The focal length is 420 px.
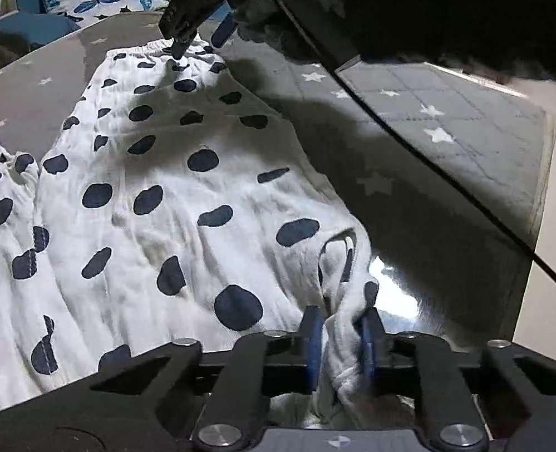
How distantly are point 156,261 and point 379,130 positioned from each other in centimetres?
19.0

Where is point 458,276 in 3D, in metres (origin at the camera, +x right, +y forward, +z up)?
(0.092, 0.197, -0.027)

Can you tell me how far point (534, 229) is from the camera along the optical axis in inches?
8.61

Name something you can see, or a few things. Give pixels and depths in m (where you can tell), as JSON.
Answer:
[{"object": "grey star-patterned table cover", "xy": [470, 108], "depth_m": 0.326}, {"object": "black cable", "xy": [460, 188]}]

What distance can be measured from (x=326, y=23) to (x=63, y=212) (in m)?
0.22

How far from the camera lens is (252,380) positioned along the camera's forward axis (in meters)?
0.08

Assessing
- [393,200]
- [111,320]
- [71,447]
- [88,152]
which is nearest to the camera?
[71,447]

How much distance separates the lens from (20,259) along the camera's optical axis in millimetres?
201

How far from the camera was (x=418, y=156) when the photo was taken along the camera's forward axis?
273 mm

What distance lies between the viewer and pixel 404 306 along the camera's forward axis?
187 millimetres

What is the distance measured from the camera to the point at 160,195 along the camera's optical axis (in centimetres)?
24.2

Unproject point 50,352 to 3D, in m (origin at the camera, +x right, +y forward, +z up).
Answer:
(-0.104, 0.161, -0.056)

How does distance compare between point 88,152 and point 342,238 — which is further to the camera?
point 88,152

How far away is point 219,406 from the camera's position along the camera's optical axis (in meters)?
0.07

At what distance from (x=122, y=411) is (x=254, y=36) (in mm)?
313

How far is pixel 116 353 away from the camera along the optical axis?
16.6cm

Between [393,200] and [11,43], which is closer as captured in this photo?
[393,200]

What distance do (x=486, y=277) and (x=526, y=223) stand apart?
59 mm
